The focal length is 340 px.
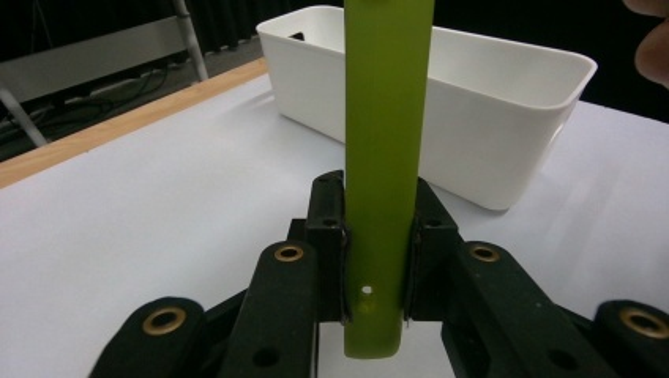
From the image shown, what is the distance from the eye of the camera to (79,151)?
0.391m

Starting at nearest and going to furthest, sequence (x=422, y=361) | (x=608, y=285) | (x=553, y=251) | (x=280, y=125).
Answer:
(x=422, y=361)
(x=608, y=285)
(x=553, y=251)
(x=280, y=125)

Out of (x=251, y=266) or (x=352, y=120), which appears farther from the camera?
(x=251, y=266)

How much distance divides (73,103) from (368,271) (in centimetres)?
225.4

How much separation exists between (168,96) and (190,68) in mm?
1817

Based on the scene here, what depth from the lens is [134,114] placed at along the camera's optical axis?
1.491ft

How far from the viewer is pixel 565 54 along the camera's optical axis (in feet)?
0.835

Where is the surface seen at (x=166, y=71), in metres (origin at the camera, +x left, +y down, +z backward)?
(1.004, -0.707, -2.036)

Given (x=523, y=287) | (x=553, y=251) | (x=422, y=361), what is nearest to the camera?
(x=523, y=287)

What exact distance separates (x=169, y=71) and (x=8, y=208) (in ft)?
6.662

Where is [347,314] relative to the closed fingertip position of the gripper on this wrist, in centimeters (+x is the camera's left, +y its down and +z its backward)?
(0.6, 2.6, 2.3)

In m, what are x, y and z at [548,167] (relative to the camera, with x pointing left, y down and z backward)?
(-0.189, -0.019, -0.301)

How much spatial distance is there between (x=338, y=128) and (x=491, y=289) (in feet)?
0.902

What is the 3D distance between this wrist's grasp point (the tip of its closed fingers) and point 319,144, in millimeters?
236

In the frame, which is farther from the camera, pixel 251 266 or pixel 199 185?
pixel 199 185

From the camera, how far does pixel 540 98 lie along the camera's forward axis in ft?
0.914

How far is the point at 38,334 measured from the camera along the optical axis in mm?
207

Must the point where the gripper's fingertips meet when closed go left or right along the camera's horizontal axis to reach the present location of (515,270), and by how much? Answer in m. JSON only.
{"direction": "right", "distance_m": 0.027}

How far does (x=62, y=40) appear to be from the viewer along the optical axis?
158.8 cm

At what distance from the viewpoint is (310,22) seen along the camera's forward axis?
0.383 meters

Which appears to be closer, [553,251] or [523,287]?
[523,287]

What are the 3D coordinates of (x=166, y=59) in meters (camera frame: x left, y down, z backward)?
(0.994, -0.774, -2.013)

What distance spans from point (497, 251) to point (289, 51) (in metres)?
0.283

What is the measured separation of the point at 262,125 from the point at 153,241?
170mm

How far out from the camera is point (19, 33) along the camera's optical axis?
144.1 centimetres

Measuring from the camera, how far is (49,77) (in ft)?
4.429

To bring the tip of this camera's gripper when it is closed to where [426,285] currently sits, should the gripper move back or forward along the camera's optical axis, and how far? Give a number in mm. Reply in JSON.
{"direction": "back", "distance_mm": 29}
